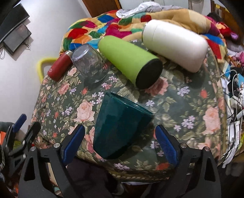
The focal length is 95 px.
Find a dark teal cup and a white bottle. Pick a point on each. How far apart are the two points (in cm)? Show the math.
Dark teal cup: pixel (120, 126), depth ~ 10.1 cm
White bottle: pixel (173, 45), depth ~ 12.7 cm
Difference across the image ~ 15.9 cm
Depth difference = 12.7 - 10.1 = 2.6 cm
Straight-line distance = sqrt(difference across the image**2 + depth difference**2) = sqrt(15.9**2 + 2.6**2) = 16.1 cm
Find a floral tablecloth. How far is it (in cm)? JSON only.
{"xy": [190, 106], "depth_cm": 13.5}
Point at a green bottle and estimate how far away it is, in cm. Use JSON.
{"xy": [131, 60], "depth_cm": 14.1}
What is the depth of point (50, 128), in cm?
22.9
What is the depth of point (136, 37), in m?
0.375
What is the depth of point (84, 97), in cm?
22.0
